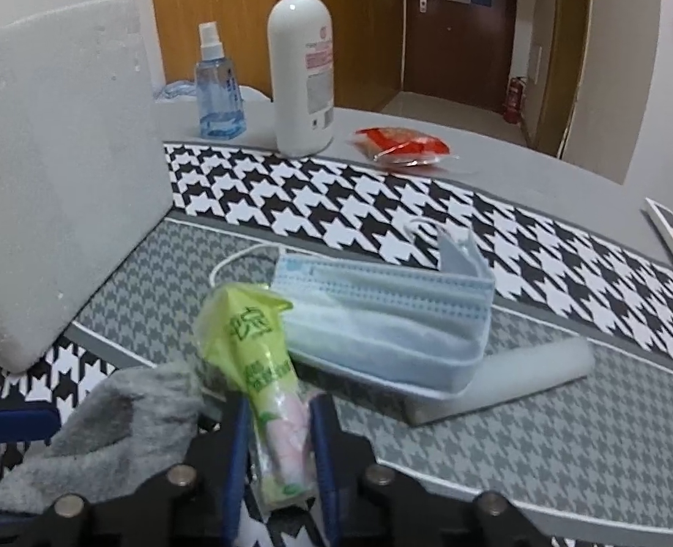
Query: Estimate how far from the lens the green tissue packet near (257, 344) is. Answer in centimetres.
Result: Roughly 11.2 cm.
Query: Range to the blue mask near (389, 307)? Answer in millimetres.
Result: It's about 133 mm away.
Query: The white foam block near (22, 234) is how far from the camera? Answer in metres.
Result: 0.127 m from the camera.
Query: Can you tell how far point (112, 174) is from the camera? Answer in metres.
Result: Roughly 0.182 m.
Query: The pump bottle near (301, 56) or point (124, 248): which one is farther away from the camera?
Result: The pump bottle near (301, 56) sits farther back.
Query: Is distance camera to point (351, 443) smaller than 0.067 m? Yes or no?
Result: no
